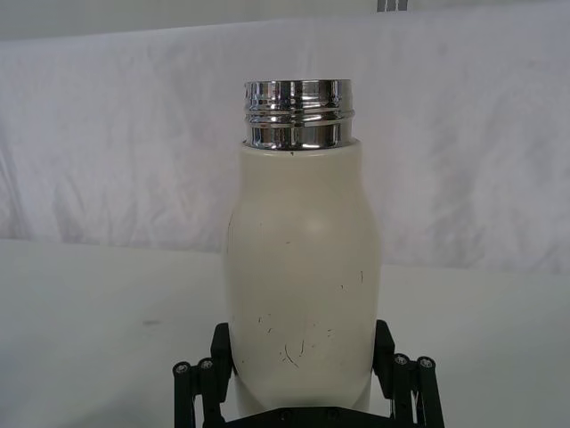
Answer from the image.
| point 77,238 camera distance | 629 millimetres |
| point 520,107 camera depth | 423 millimetres |
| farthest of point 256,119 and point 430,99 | Point 430,99 |
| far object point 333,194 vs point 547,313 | Point 547,313 |
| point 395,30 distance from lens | 420 millimetres |
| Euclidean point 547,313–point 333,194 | 347 millimetres |
